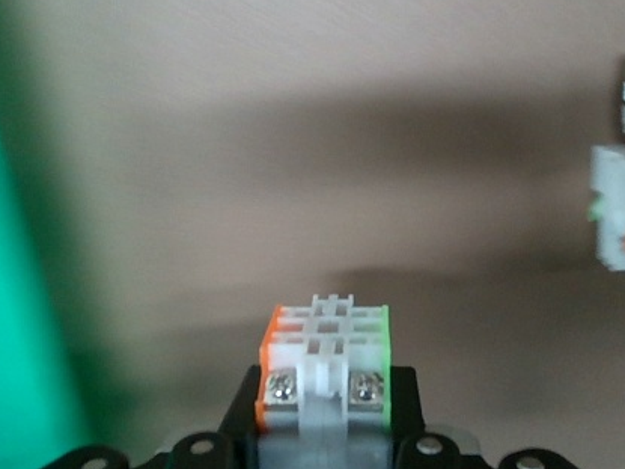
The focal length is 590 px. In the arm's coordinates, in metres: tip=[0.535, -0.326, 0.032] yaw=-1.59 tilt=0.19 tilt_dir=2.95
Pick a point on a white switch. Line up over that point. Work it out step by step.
White switch: at (326, 362)
Where the gripper would land: (329, 400)
Offset right in the picture ≈ 0.003 m
Offset up in the picture ≈ 0.034 m
Picture right, in the arm's axes = (cos(yaw), sin(yaw)) = (cos(-1.59), sin(-1.59)) = (-0.019, -1.000)
Picture up, in the arm's axes = (-sin(yaw), cos(yaw)) = (1.000, -0.019)
Move = offset right × picture right + offset up × picture up = 0.003 × (-0.019, -1.000) + 0.034 × (1.000, -0.019) = (0.034, -0.004) m
Target = tip + move = (0.535, -0.326) + (0.034, -0.004) = (0.569, -0.330) m
Distance to move = √(0.034² + (-0.004)²) = 0.034 m
Lined up to begin with (within 0.02 m)? 0.034 ≥ 0.02, so no
